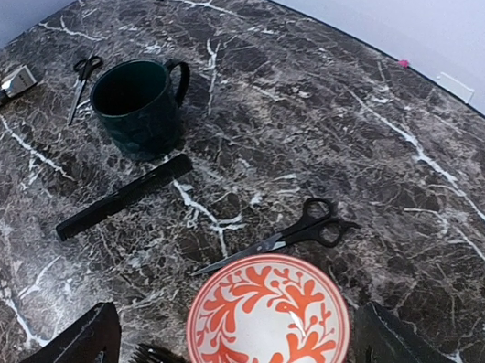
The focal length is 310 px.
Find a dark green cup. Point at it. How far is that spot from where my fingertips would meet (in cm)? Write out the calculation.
Where the fingertips would meet: at (236, 323), depth ≈ 9.4 cm
Dark green cup: at (133, 99), depth ≈ 36.1 cm
Forward = object depth - fingertip depth = 36.1 - 9.4 = 26.7 cm
Right of the fingertips ≈ -12.5 cm
Down from the fingertips ≈ -13.1 cm
Distance = √(forward² + right² + down²) = √(26.7² + (-12.5)² + (-13.1)²) = 32.3 cm
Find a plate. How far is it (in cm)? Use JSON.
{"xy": [269, 321], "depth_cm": 23.7}
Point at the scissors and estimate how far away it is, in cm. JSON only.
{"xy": [316, 225], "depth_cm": 29.1}
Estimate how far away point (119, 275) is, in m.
0.28
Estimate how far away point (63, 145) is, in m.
0.38
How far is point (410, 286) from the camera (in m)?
0.25
